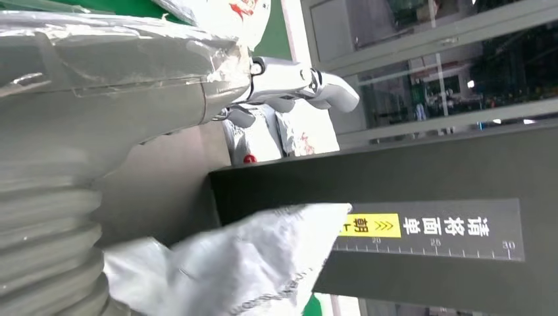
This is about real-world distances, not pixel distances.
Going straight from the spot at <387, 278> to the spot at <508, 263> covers 96 millimeters.
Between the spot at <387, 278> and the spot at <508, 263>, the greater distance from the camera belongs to the spot at <387, 278>.
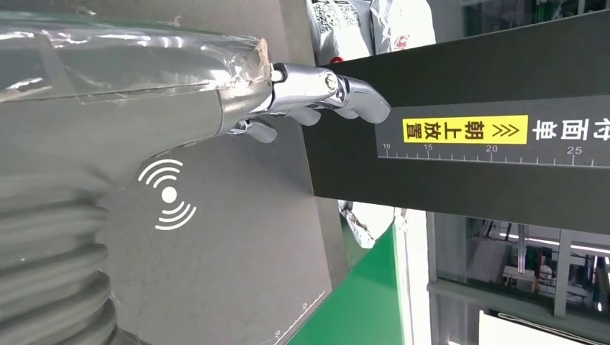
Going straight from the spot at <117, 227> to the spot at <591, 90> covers 318 millimeters.
